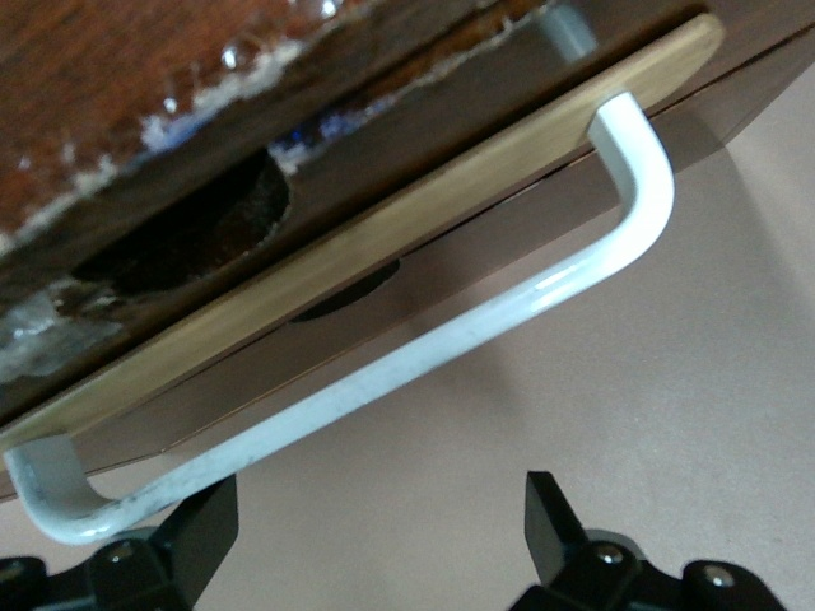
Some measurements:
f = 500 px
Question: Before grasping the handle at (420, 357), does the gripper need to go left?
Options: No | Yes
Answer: No

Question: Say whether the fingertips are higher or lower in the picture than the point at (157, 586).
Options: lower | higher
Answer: higher

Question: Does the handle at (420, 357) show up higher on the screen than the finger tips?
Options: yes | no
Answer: yes

